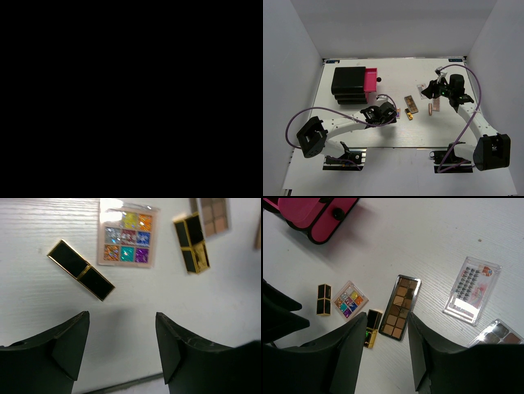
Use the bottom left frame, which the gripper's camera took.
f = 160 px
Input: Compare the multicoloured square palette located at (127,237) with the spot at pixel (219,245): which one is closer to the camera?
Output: multicoloured square palette located at (127,237)
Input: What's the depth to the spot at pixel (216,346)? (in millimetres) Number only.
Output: 68
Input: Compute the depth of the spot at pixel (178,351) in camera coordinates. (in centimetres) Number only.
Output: 8.0
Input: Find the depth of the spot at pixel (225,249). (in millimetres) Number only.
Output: 246
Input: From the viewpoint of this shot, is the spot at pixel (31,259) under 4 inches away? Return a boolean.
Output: false
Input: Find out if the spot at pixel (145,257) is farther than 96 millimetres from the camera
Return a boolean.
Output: true
